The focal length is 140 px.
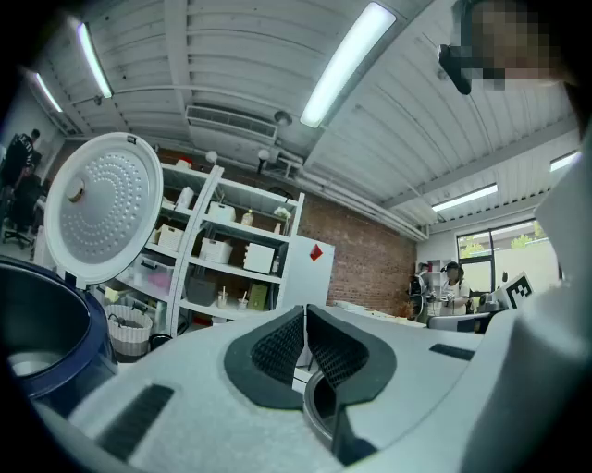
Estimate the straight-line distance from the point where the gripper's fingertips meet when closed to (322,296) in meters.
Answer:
1.485

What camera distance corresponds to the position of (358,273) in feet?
7.878

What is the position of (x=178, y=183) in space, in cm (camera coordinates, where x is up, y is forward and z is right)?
(66.7, 135.5, -154.7)

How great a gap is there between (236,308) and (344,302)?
149.7cm

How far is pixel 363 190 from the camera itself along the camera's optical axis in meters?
2.542

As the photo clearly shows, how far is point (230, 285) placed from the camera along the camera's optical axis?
1.622 metres

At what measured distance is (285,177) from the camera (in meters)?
2.002

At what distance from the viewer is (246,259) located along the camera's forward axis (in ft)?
4.066

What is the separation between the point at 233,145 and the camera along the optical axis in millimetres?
1573

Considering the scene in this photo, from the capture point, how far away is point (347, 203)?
2379 millimetres

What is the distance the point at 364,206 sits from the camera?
7.789 feet

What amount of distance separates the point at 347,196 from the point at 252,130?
1721mm

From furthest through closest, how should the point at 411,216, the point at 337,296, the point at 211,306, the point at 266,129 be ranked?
the point at 411,216 > the point at 337,296 > the point at 266,129 > the point at 211,306

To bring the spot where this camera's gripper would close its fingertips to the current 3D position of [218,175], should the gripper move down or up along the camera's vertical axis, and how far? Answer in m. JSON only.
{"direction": "up", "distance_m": 0.684}

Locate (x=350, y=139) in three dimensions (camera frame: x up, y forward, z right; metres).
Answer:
(1.237, 1.523, 0.627)

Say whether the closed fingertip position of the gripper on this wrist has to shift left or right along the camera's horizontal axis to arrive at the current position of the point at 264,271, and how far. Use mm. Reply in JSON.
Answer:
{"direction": "left", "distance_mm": 359}

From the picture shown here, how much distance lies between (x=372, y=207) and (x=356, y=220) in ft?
1.277

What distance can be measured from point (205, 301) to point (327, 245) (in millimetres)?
1368

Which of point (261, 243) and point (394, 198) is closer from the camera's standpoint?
point (261, 243)

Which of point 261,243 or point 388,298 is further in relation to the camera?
point 388,298

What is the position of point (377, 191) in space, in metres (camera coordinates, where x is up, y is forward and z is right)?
(0.867, 2.441, 1.489)

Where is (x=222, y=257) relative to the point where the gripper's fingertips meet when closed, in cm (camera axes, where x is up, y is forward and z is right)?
(-15.8, 116.3, -79.1)

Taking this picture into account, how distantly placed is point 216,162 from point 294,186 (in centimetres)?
130.3

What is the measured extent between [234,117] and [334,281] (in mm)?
2676

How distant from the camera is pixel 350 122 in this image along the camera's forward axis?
1310mm

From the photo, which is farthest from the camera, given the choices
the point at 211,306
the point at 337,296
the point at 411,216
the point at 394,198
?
the point at 411,216

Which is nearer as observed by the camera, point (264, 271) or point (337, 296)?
point (264, 271)
